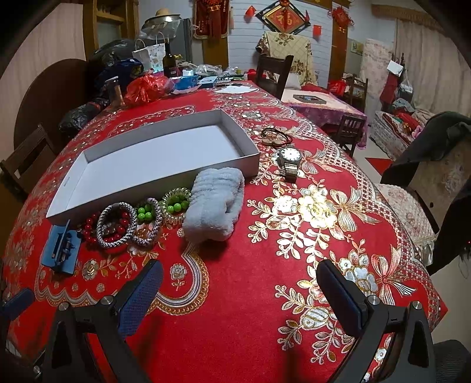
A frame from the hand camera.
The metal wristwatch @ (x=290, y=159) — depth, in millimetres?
251
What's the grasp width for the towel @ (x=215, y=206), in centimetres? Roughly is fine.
5
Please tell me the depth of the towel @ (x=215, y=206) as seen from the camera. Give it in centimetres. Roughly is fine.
16
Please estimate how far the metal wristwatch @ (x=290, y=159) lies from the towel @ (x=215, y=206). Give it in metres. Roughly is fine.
0.15
